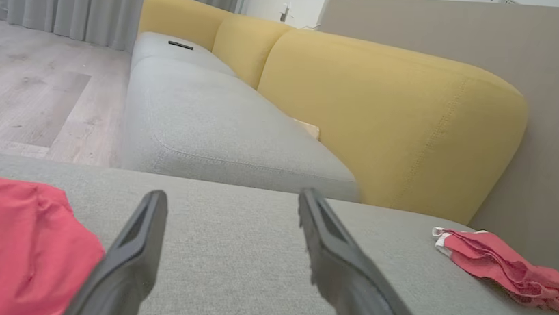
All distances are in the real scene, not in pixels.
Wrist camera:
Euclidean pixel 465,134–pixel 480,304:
0.499 m
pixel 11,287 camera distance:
0.178 m
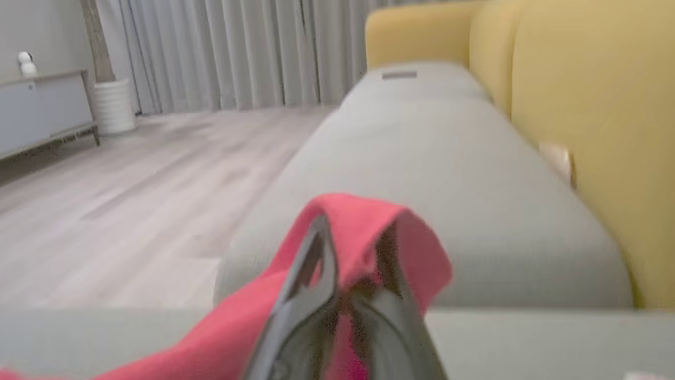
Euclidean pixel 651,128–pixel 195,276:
1.107 m
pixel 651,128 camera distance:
0.580 m
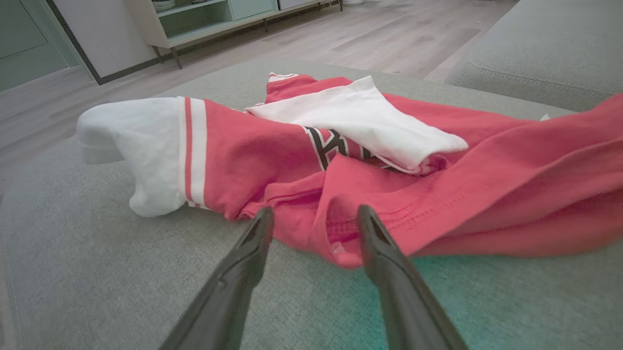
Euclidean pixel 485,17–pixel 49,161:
2.833 m
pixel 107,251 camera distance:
0.172 m
